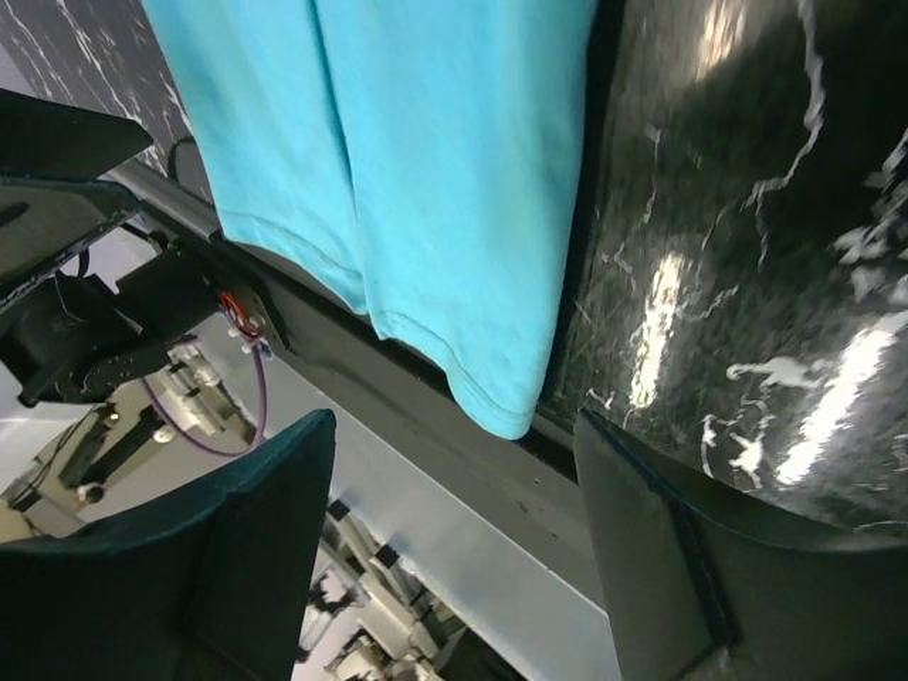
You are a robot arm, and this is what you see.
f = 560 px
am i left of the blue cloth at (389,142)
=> No.
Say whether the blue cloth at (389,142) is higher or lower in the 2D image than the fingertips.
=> Higher.
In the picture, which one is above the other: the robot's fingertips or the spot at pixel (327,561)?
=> The robot's fingertips.
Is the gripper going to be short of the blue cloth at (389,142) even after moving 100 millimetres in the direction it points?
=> No.
